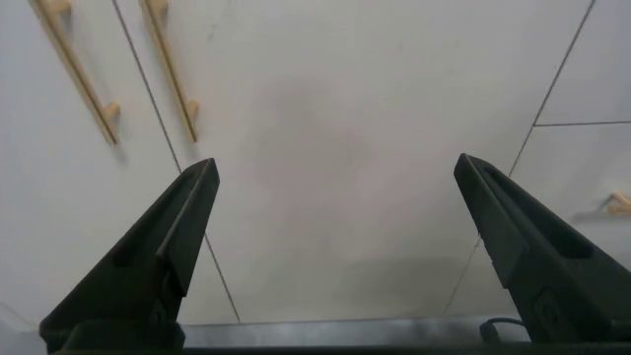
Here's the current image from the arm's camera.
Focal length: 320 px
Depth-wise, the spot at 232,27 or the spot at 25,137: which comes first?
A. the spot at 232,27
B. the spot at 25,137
A
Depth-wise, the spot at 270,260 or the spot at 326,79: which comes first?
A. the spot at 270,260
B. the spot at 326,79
B
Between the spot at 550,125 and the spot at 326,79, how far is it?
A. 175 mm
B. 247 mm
B
